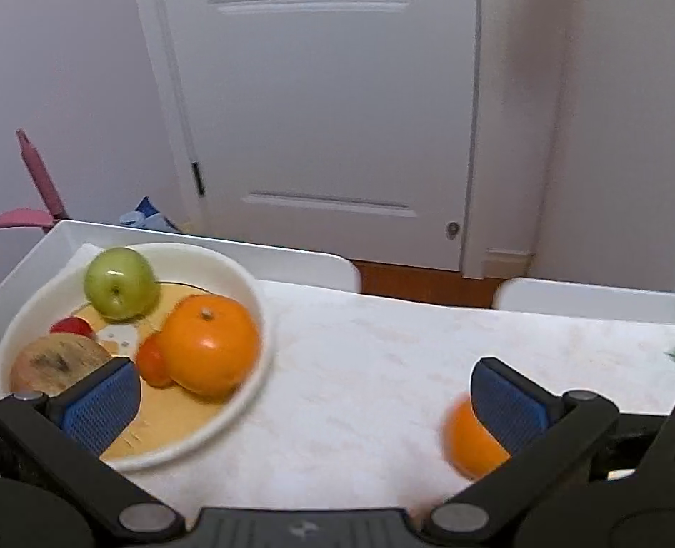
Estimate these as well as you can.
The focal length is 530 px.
The table near (366, 369) and the large orange near (209, 344): which of them is farther from the lens?
A: the table
B: the large orange
A
What's the depth of the white bowl near (252, 369) in this frame?
A: 6.1 inches
B: 12.3 inches
B
So how far away from us is the surface at (653, 397) in this picture?
A: 55.8 inches
B: 119.2 inches
C: 12.2 inches
D: 26.1 inches
C
